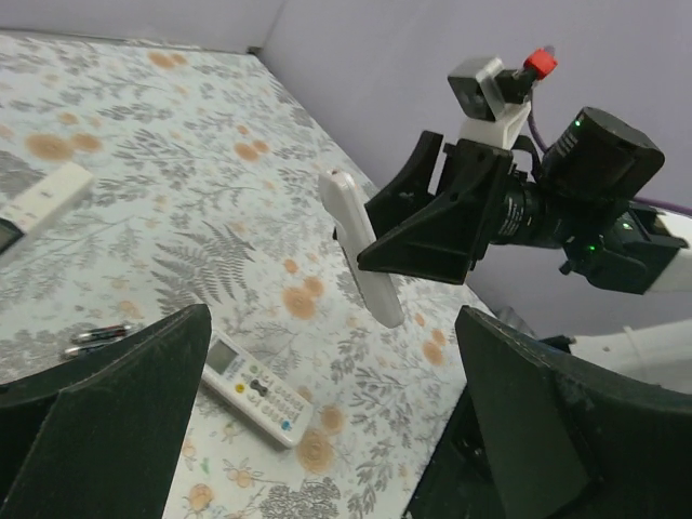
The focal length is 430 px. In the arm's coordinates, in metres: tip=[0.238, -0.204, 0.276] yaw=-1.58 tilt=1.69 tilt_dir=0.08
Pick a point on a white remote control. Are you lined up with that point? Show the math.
White remote control: pixel (234, 373)
Spot straight below the gripper: (127, 514)
Gap right in the picture ≈ 0.044 m
Gap up in the picture ≈ 0.116 m
Picture right, in the arm's axes = (cos(yaw), sin(yaw)) = (cos(-1.58), sin(-1.58)) = (-0.009, -1.000)
Picture up, in the arm's axes = (-sin(yaw), cos(yaw)) = (1.000, -0.009)
Move = gap right × picture right + gap up × picture up = 0.044 × (-0.009, -1.000) + 0.116 × (1.000, -0.009) = (0.116, -0.045) m
Target = tip + move = (0.238, -0.204) + (0.116, -0.045) = (0.354, -0.249) m
Distance to move = √(0.116² + (-0.045)²) = 0.124 m
Lined up (within 0.02 m)? 0.124 ≥ 0.02, so no
